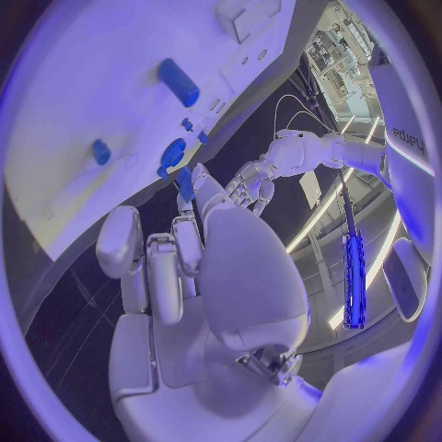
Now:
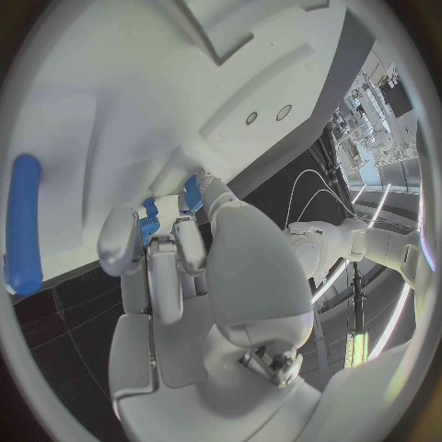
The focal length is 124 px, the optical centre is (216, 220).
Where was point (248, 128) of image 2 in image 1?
[241, 67]
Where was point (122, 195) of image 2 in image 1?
[175, 111]
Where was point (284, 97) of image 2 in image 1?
[261, 47]
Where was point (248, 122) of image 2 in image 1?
[242, 64]
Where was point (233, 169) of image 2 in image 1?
[231, 97]
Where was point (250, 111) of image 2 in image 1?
[243, 58]
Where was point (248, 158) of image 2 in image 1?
[240, 88]
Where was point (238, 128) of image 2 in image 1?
[237, 67]
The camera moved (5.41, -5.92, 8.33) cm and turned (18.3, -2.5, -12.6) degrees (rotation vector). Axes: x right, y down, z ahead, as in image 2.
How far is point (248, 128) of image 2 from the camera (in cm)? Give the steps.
Match in image 1: (241, 67)
Lens distortion: too large to triangulate
Depth ≈ 10.8 cm
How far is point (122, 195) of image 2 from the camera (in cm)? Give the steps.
Match in image 1: (175, 111)
Lens distortion: too large to triangulate
Depth ≈ 8.7 cm
